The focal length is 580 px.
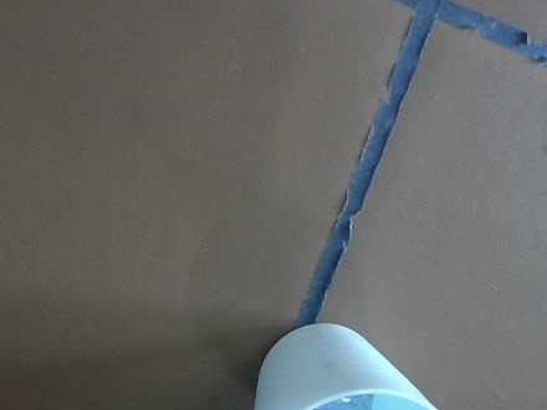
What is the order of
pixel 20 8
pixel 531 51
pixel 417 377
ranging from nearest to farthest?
pixel 20 8, pixel 531 51, pixel 417 377

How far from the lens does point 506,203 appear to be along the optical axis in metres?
0.267

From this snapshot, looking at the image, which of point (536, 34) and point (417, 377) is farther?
point (417, 377)

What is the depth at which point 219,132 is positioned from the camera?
0.821 feet

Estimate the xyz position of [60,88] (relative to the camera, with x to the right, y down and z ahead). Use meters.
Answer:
(-0.087, -0.048, 0.242)

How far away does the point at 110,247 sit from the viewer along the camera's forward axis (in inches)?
10.06

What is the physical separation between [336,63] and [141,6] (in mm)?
85

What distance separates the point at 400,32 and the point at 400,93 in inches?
1.04

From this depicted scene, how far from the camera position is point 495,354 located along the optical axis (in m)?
0.282

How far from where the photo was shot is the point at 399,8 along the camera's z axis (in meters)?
0.246

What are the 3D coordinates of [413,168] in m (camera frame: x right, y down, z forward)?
(0.064, -0.017, 0.260)

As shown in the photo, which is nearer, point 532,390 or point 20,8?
point 20,8

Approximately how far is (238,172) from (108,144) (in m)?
0.055

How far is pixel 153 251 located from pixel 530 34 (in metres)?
0.195

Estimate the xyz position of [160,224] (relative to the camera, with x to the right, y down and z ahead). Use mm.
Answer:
(-49, 8, 256)

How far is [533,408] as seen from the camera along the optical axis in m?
0.289

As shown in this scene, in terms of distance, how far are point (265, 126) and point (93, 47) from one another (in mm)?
77

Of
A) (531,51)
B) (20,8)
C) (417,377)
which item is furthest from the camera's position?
(417,377)

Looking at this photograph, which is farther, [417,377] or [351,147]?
[417,377]

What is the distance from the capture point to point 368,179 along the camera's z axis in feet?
0.852

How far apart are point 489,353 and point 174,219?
165 millimetres

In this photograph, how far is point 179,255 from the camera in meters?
0.259

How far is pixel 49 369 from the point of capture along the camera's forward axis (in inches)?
10.36
